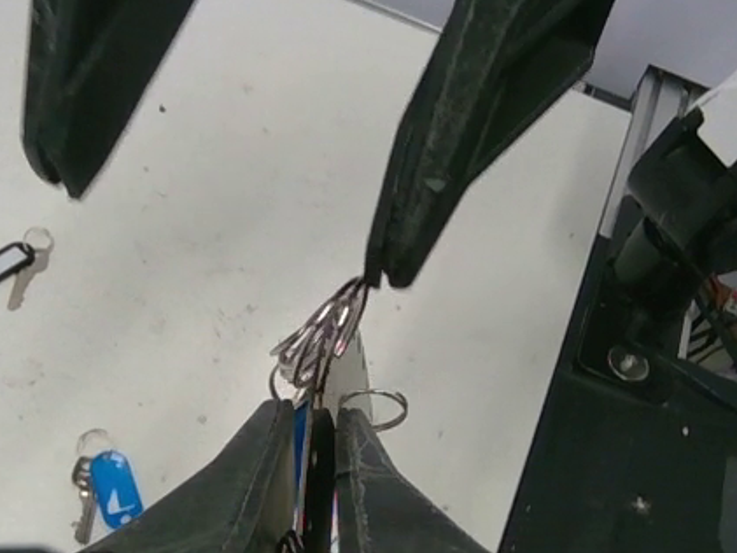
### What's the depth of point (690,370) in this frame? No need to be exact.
Roughly 21 inches.

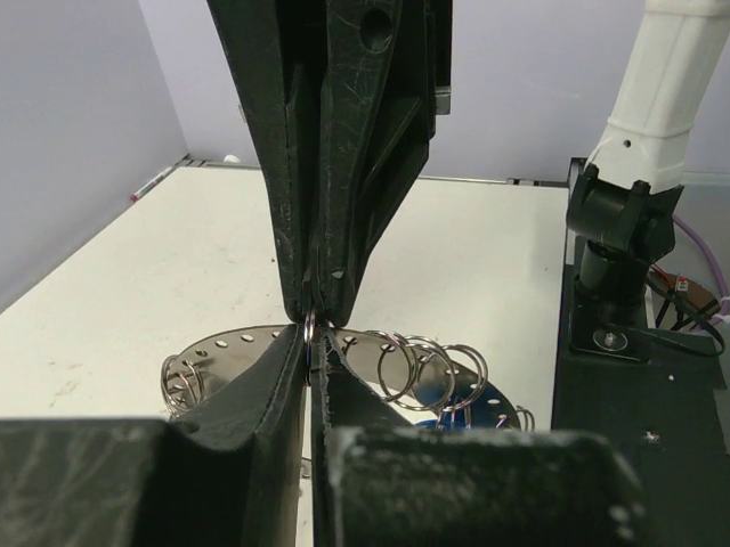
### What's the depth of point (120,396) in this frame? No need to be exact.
Roughly 20 inches.

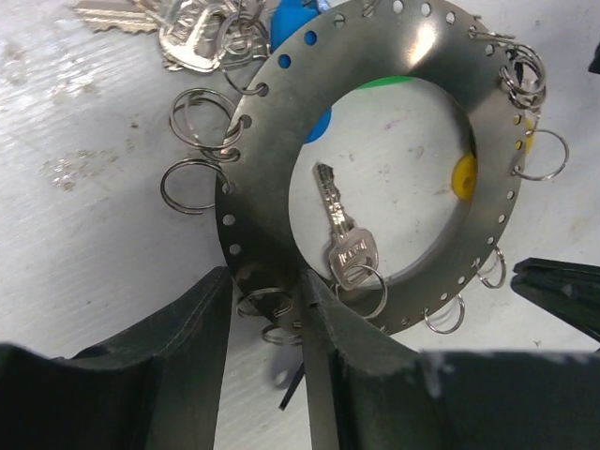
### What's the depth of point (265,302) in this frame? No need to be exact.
Roughly 6 inches.

